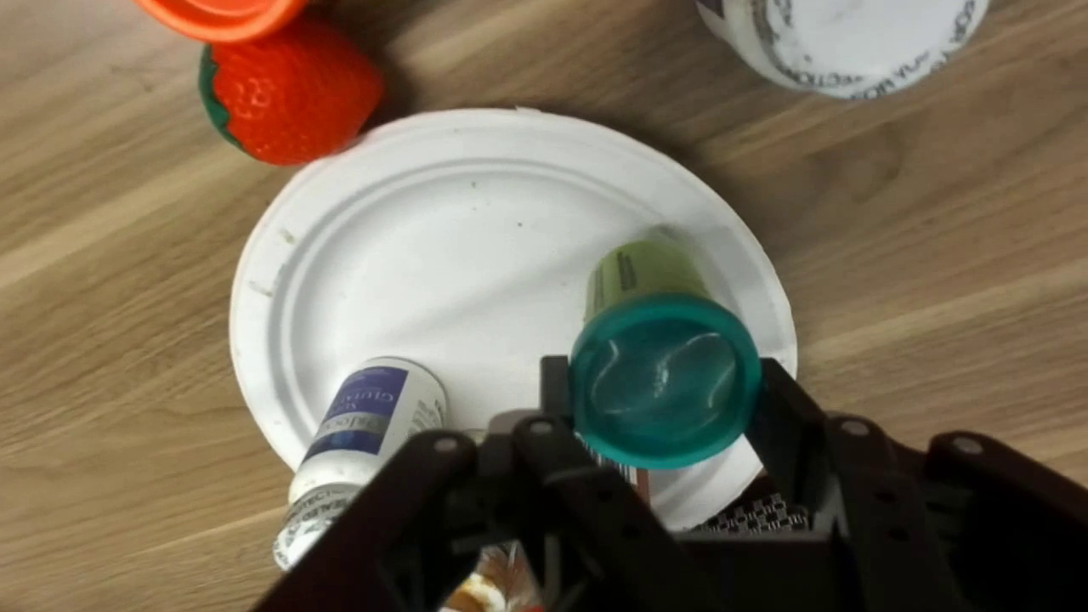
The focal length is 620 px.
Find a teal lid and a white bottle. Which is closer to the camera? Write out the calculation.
Teal lid: at (666, 375), depth ≈ 16.4 cm
White bottle: at (387, 406), depth ≈ 23.5 cm
Comparison: 16.4 < 23.5
Answer: teal lid
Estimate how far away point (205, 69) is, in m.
0.172
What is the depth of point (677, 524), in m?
0.281
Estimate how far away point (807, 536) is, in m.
0.099
